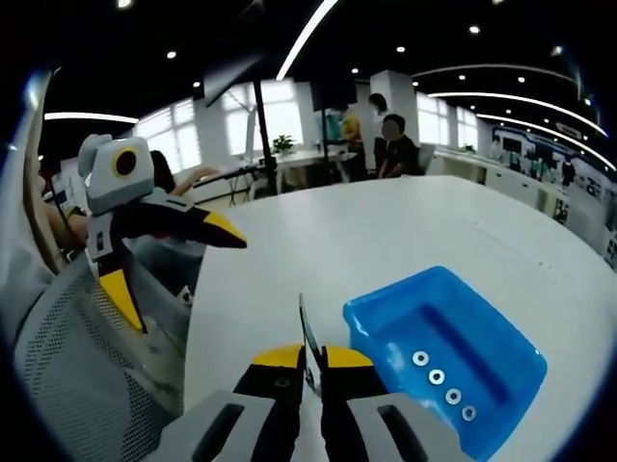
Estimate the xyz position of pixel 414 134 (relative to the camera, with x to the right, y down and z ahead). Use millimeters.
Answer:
(2089, -2302, 3319)

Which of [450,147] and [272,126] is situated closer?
[272,126]

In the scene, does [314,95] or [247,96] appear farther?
[247,96]

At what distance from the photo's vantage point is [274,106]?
135.08 inches

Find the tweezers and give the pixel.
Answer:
[308, 333]

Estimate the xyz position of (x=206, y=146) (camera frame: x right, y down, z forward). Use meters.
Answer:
(-2.162, -2.067, 3.437)

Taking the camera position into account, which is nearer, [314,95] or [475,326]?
[475,326]

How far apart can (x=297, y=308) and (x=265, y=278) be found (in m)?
0.080

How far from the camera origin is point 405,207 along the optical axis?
0.484m

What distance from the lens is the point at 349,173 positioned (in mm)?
2366

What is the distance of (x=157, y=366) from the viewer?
0.547ft

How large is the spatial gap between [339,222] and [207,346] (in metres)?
0.343

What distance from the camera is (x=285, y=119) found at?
142.34 inches

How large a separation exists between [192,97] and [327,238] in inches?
184.52

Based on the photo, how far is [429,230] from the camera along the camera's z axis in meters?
0.367

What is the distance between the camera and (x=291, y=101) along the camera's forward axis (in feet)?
11.367

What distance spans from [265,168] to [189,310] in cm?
72.3

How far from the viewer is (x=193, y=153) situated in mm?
3403
